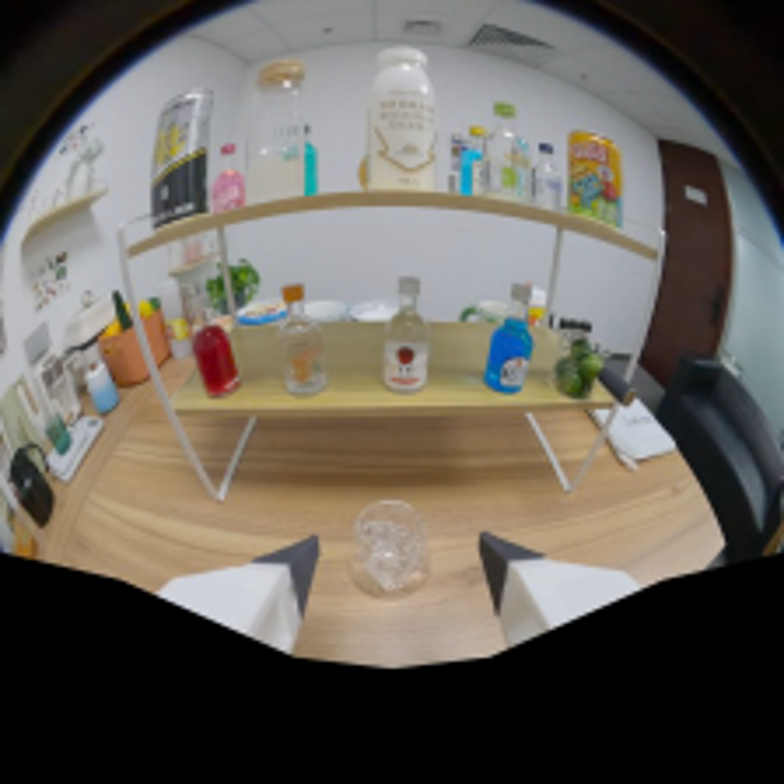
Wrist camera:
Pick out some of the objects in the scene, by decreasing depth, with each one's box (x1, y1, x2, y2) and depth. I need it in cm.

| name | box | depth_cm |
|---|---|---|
| green plant | [206, 259, 262, 308] | 124.5 |
| white notebook | [592, 399, 676, 458] | 42.6 |
| two-tier shelf rack | [119, 192, 665, 500] | 28.1 |
| glass jar | [553, 318, 606, 399] | 25.5 |
| blue liquor bottle | [483, 284, 536, 392] | 25.0 |
| clear glass bottle | [192, 308, 242, 396] | 24.5 |
| clear glass bottle | [385, 276, 430, 392] | 24.3 |
| clear glass bottle | [532, 144, 564, 210] | 24.2 |
| clear glass bottle | [210, 144, 245, 214] | 24.1 |
| clear glass cup | [350, 500, 430, 598] | 23.5 |
| clear glass bottle | [280, 284, 326, 396] | 23.4 |
| clear glass bottle | [486, 102, 532, 200] | 15.8 |

